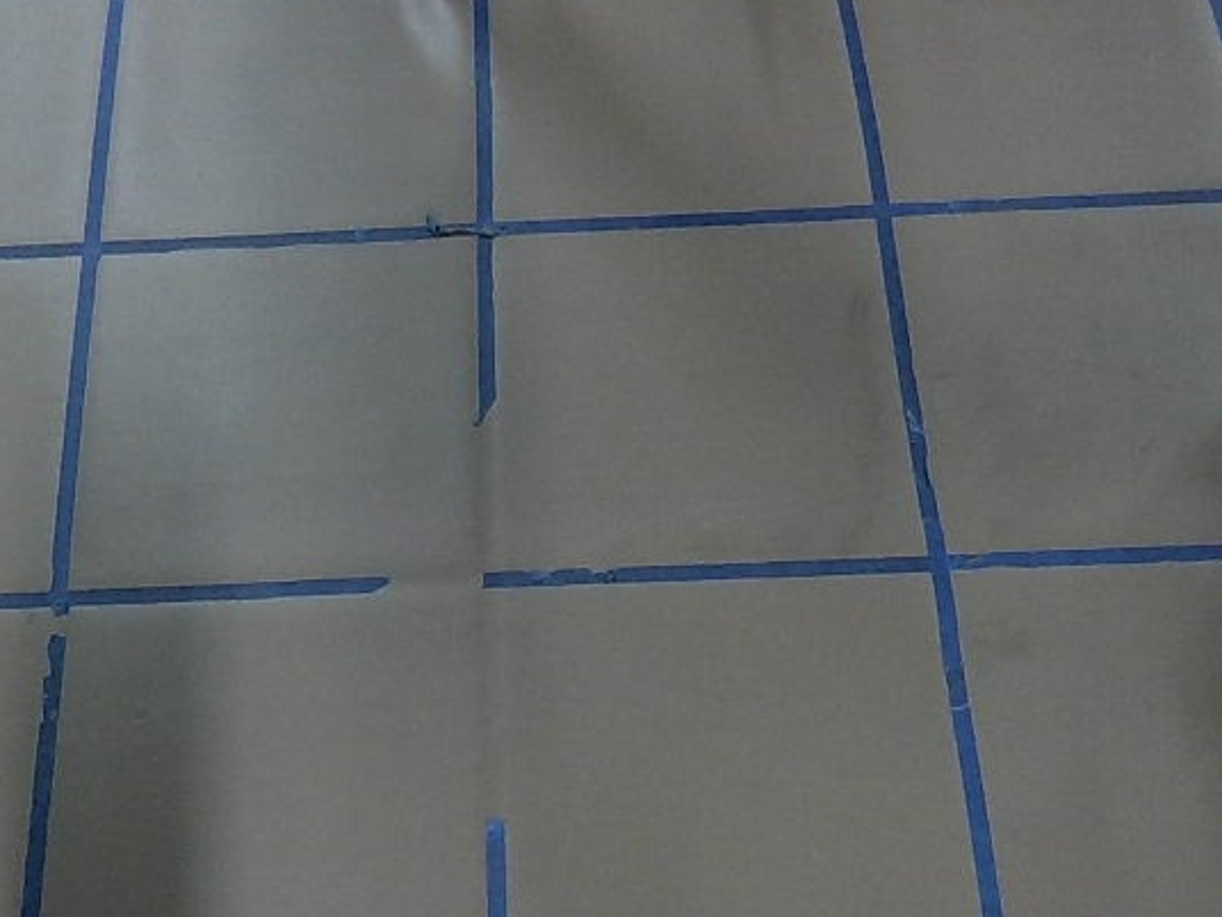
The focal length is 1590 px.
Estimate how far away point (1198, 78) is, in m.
1.00
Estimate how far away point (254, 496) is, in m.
0.91
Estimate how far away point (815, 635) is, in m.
0.86
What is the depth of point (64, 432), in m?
0.94
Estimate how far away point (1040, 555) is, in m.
0.87
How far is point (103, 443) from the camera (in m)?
0.94
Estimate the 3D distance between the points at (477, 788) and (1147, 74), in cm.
62.4
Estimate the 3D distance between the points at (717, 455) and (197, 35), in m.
0.46
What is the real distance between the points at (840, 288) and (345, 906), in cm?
46.5
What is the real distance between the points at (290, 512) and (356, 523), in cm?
3.8
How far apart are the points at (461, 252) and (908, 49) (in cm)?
32.3
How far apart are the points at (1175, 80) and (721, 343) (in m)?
0.34
